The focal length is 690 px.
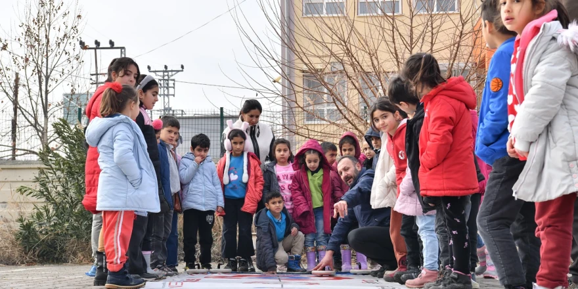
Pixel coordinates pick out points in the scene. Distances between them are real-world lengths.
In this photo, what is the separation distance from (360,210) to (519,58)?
361 cm

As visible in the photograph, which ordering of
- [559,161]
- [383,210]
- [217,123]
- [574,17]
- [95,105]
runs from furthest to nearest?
[217,123], [383,210], [95,105], [574,17], [559,161]

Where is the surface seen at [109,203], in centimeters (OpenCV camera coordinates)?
(-136, 45, 523)

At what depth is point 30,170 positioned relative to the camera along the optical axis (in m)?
14.5

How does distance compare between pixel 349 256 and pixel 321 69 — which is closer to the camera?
pixel 349 256

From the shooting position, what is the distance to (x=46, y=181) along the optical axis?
9789 mm

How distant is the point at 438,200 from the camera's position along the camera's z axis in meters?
4.91

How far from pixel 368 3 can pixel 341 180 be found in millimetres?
3171

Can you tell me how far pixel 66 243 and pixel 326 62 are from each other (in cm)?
450

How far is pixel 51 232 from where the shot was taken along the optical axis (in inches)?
377

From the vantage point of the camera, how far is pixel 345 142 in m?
8.05

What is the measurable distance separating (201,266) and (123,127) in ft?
8.99

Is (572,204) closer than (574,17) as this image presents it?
Yes

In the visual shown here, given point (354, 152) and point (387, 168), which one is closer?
point (387, 168)

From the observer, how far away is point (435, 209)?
5164 mm

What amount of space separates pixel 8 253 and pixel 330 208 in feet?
15.7

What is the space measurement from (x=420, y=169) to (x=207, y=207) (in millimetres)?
3145

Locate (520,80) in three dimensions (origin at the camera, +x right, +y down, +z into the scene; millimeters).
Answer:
(1244, -344, 3719)

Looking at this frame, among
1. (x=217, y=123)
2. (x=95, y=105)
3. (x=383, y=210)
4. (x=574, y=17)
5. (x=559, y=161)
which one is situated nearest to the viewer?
(x=559, y=161)

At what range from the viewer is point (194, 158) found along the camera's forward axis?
7629 mm

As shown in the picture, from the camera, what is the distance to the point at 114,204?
523 cm

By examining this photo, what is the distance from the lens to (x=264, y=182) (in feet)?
25.5

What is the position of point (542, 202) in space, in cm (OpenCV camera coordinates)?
(136, 31, 372)
